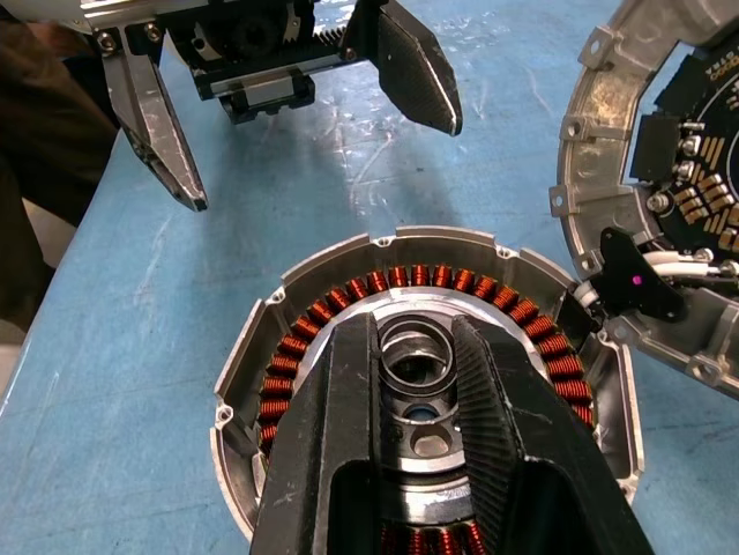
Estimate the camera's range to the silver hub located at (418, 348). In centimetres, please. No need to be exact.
10cm.

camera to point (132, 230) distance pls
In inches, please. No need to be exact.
8in.

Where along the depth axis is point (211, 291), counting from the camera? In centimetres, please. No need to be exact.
17cm.

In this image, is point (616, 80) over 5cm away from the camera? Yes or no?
Yes.

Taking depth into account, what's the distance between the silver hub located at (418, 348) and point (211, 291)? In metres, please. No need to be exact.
0.09m.

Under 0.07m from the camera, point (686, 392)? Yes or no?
No.

